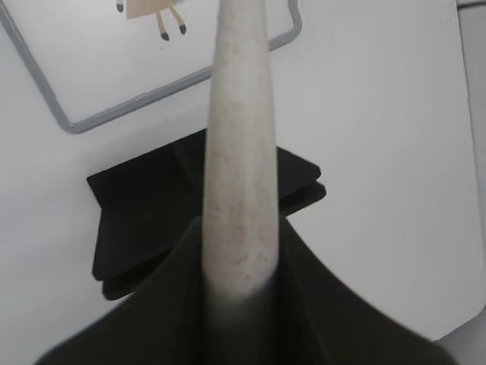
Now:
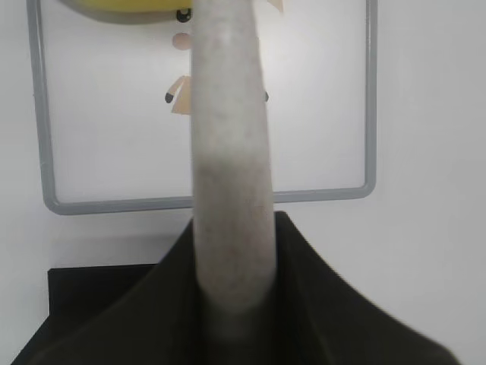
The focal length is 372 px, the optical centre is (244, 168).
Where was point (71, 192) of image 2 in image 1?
[77, 112]
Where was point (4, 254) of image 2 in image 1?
[47, 178]
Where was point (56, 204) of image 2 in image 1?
[71, 125]
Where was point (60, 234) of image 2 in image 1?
[83, 148]
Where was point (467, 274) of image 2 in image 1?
[385, 71]
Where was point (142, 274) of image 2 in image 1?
[157, 155]
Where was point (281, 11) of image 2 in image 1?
out of view
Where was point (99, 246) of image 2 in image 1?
[116, 147]
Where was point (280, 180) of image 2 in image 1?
hidden
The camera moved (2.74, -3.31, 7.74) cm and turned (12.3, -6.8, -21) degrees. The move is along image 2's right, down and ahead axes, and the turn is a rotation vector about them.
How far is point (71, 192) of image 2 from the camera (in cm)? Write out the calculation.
In image 1: (77, 112)
Lens distortion: small
With the camera's turn undone = (77, 112) rotated by (-12.3, 6.8, 21) degrees = (145, 147)
Parallax in x = 145 − 71 = 74 px
Pixels from centre = 145 − 244 = -99 px
Depth = (focal length × move right − pixels from centre × move ahead) ÷ parallax = (372 × 2.74 − (-99) × 7.74) ÷ 74 = (1019.28 − (-766.26)) ÷ 74 = 1785.54 ÷ 74 = 24.1 cm
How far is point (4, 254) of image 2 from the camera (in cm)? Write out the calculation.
In image 1: (47, 178)
Lens distortion: small
With the camera's turn undone = (47, 178) rotated by (-12.3, 6.8, 21) degrees = (93, 194)
Parallax in x = 93 − 4 = 89 px
Pixels from centre = 93 − 244 = -151 px
Depth = (focal length × move right − pixels from centre × move ahead) ÷ parallax = (372 × 2.74 − (-151) × 7.74) ÷ 89 = (1019.28 − (-1168.74)) ÷ 89 = 2188.02 ÷ 89 = 24.6 cm
